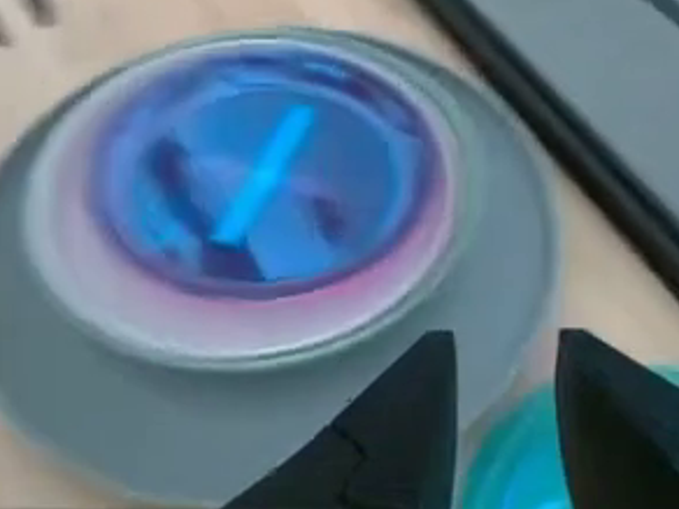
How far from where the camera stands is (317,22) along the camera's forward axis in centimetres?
45.1

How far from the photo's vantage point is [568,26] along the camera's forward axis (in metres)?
1.772

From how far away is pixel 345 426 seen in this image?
75 mm

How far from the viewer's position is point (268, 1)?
0.462 meters

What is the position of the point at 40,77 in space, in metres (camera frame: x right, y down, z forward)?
(-0.161, -0.096, 0.427)

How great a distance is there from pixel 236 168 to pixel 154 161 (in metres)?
0.037

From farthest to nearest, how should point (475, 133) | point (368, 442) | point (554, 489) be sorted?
point (475, 133) → point (554, 489) → point (368, 442)

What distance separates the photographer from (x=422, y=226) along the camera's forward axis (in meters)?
0.328

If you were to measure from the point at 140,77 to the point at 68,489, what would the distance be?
184 mm

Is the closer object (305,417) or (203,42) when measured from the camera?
(305,417)

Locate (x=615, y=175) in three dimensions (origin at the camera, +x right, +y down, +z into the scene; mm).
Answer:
(138, -39, 364)

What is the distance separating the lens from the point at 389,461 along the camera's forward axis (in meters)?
0.067

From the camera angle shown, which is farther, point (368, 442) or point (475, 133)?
point (475, 133)

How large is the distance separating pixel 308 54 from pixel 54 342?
0.586 ft

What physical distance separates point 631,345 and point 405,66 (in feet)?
0.574

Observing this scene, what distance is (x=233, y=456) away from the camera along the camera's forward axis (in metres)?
0.294

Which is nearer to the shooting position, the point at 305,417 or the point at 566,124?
the point at 305,417

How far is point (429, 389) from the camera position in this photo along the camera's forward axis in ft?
0.274

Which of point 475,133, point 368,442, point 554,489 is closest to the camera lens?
point 368,442

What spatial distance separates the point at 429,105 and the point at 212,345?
6.20 inches

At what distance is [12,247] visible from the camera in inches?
13.47

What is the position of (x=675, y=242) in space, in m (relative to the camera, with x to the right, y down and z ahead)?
(0.159, -0.005, 0.342)

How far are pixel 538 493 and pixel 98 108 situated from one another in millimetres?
256
